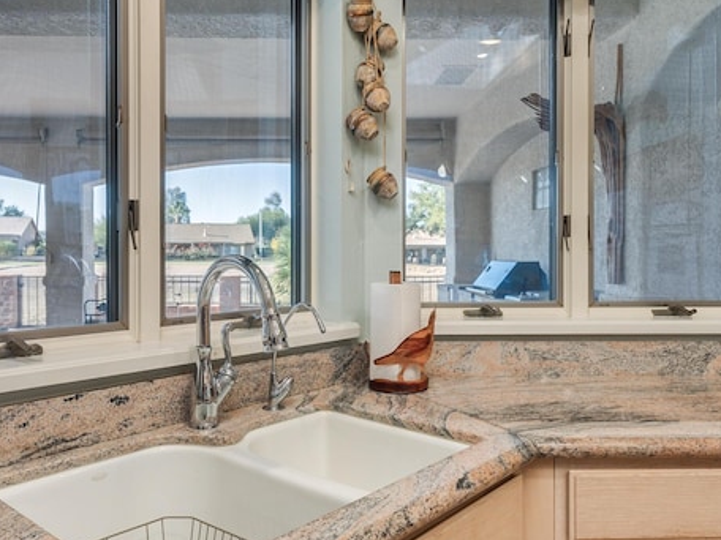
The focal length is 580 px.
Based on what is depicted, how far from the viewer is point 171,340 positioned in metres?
1.42

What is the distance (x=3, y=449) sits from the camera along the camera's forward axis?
1.00m

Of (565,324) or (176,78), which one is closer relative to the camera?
(176,78)

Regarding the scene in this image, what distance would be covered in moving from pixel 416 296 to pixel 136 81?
88cm

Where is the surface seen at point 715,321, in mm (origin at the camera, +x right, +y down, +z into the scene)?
(1110, 161, 1845)

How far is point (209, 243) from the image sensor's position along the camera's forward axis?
1577 millimetres

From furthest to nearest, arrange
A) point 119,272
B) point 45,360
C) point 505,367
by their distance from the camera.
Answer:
point 505,367 > point 119,272 > point 45,360

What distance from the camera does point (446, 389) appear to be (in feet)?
5.27

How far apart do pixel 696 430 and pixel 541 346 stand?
62 centimetres

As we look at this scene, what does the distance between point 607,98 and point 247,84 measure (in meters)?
1.17

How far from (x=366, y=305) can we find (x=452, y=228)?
0.40 m

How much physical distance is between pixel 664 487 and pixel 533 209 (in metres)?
1.00

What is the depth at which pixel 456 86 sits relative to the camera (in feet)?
6.29

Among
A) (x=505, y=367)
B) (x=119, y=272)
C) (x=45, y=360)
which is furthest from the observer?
(x=505, y=367)

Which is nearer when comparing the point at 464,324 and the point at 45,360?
the point at 45,360

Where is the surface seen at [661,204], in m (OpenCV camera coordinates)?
(1.00, -0.22, 1.96)

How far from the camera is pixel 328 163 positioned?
5.88 ft

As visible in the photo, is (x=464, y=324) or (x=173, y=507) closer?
(x=173, y=507)

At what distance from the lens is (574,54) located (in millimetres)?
1918

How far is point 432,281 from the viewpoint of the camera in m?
1.93

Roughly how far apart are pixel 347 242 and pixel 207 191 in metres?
0.43

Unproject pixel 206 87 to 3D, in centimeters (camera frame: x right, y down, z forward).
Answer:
(-42, -49, 158)

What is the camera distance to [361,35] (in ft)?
5.85
